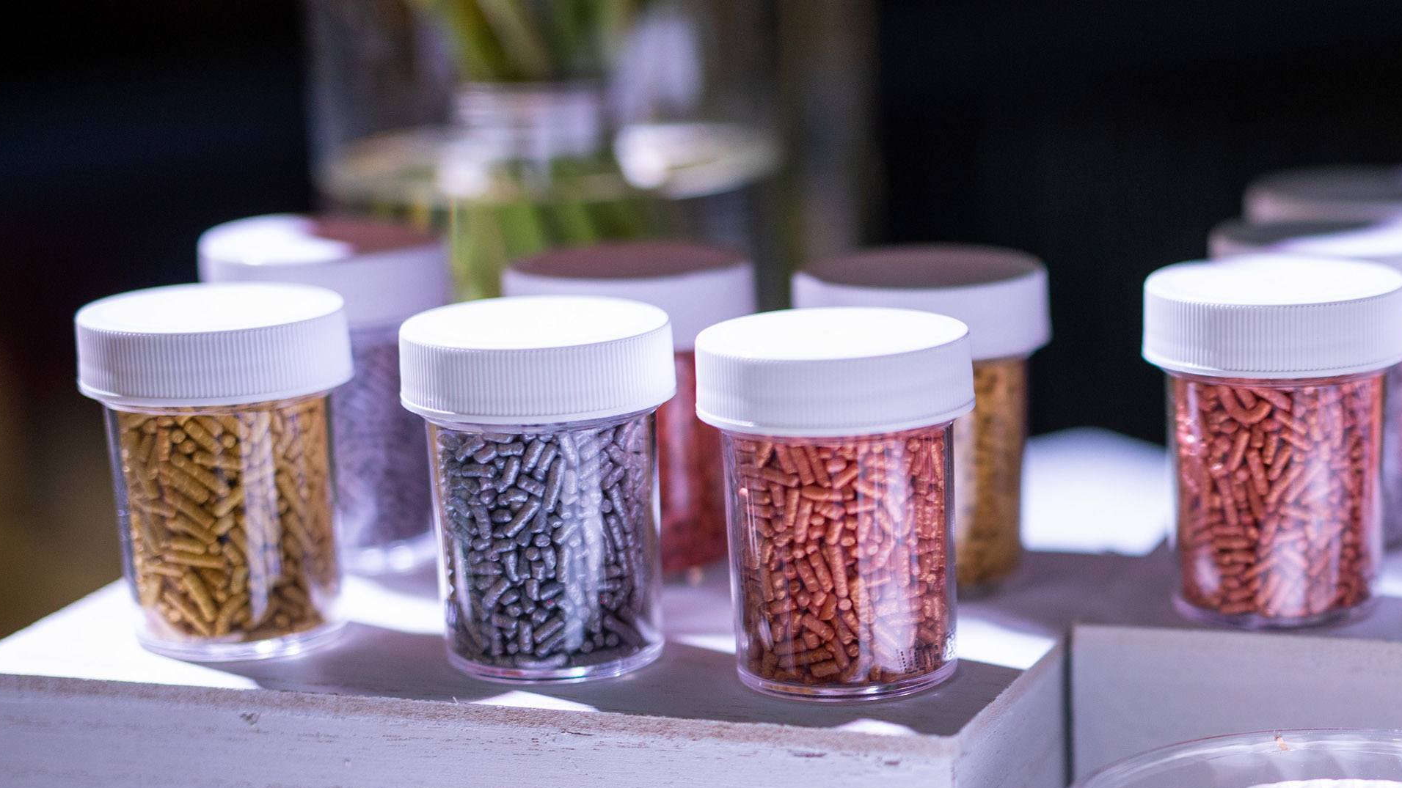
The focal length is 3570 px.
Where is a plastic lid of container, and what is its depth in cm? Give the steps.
Location: (213, 345)
Edge pixels: (78, 350), (348, 339)
Size in the image = sqrt((348 - 78)^2 + (350 - 339)^2) = 270 px
Physical size ≈ 4.1 cm
Distance = focal length * physical size / size in the image = 3570 * 4.1 / 270 = 54.2 cm
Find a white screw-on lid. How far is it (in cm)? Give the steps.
Location: (833, 371)
Edge pixels: (697, 376), (972, 366)
Size in the image = sqrt((972 - 697)^2 + (376 - 366)^2) = 275 px
Physical size ≈ 3.9 cm
Distance = focal length * physical size / size in the image = 3570 * 3.9 / 275 = 50.6 cm
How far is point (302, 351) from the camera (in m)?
0.54
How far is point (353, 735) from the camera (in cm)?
53.5
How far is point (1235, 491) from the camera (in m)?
0.55
